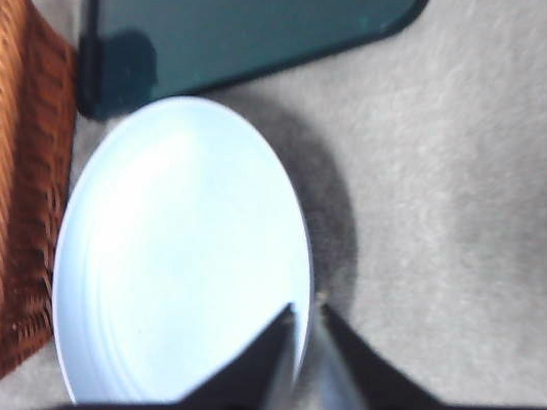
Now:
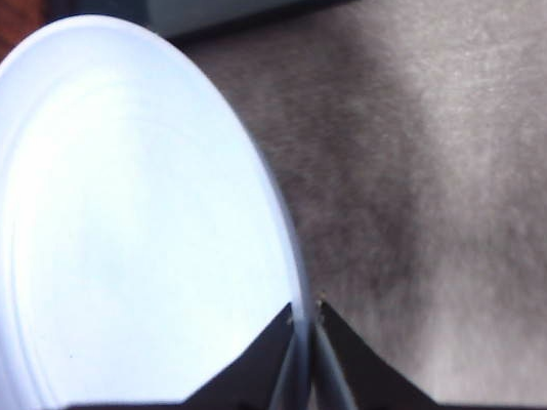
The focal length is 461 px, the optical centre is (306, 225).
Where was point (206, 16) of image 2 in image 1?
[200, 75]
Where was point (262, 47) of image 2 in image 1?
[242, 96]
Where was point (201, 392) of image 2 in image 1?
on the gripper
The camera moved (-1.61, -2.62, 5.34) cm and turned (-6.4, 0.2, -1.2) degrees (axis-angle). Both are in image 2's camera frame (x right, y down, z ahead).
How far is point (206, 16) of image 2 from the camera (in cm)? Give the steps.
Match in image 1: (200, 75)
Lens distortion: small
Corrected for the turn = (200, 75) rotated by (6.4, -0.2, 1.2) degrees = (197, 13)
Shift in x = 197 - 206 = -9 px, too small to triangulate
Depth by eye ~ 20.3 cm
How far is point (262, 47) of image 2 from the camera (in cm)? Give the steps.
Match in image 1: (242, 96)
Lens distortion: small
Corrected for the turn = (242, 96) rotated by (6.4, -0.2, 1.2) degrees = (241, 37)
Shift in x = 241 - 262 = -21 px
Pixels from centre = 241 - 306 = -65 px
Depth = (focal length * move right - pixels from centre * move ahead) / shift = (461 * (-1.61) - (-65) * 5.34) / (-21) = (-742.21 - (-347.1)) / (-21) = -395.11 / (-21) = 18.8 cm
